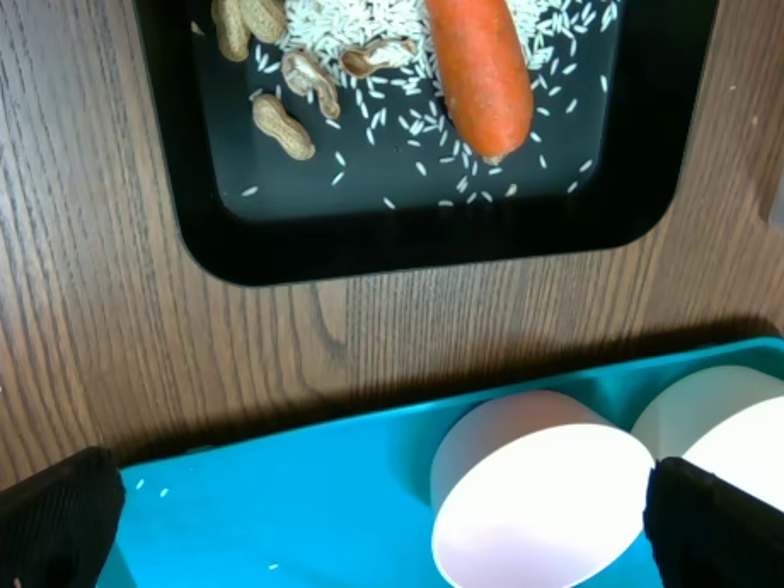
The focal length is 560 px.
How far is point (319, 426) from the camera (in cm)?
26.8
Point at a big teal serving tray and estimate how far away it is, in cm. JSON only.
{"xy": [287, 510], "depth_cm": 30.1}
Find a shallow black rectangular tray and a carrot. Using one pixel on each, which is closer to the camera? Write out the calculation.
Shallow black rectangular tray: at (309, 232), depth: about 22.9 cm
Carrot: at (479, 53), depth: about 18.6 cm
Depths: 18.6 < 22.9
Answer: carrot
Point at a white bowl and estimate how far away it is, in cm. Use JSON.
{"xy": [764, 433], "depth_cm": 28.1}
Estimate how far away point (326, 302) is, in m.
0.253
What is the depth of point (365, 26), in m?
0.198
